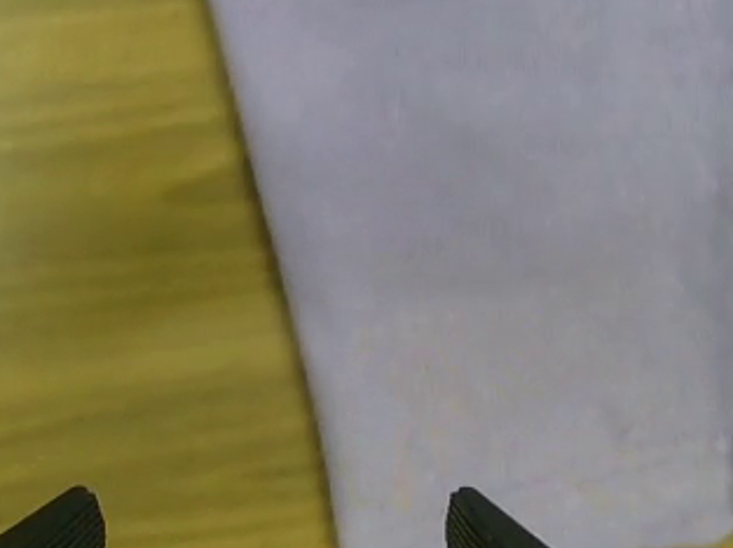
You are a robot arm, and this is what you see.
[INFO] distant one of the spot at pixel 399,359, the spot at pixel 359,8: spot at pixel 399,359
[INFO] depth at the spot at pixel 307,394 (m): 0.21
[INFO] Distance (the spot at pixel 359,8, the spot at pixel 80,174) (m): 0.06
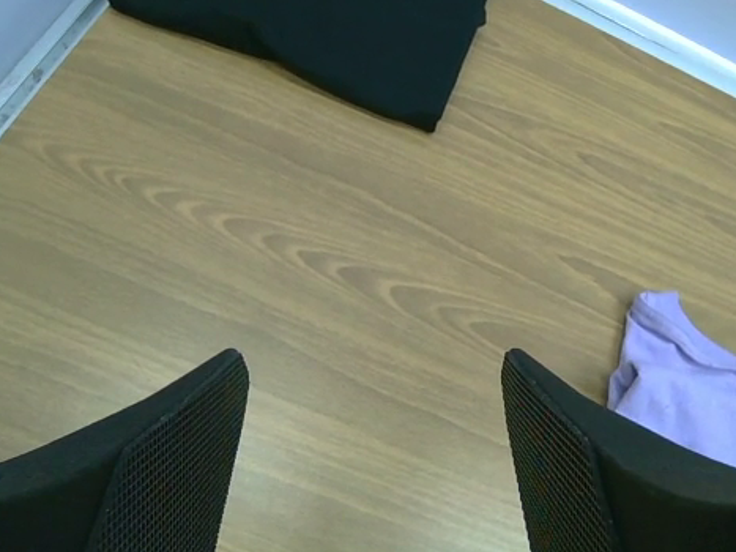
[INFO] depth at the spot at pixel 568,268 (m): 0.43
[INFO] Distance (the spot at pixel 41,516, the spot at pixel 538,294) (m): 0.38
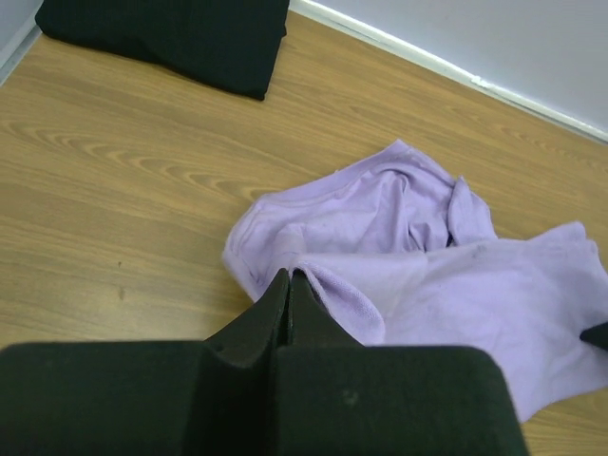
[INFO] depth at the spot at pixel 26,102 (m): 0.35
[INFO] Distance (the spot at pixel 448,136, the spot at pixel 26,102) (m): 0.50
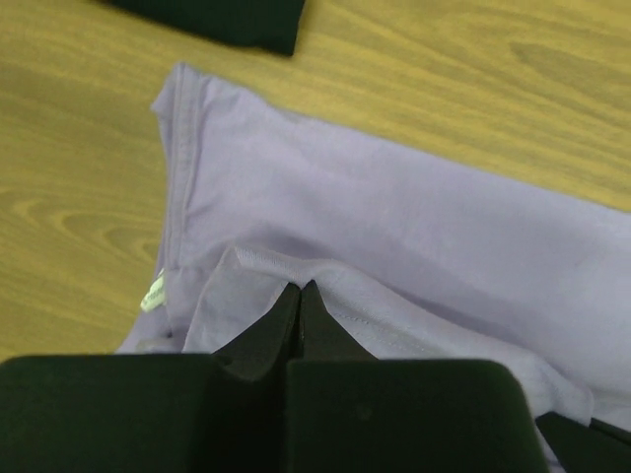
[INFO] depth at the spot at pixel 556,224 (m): 0.22
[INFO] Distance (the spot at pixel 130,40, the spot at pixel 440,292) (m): 0.22
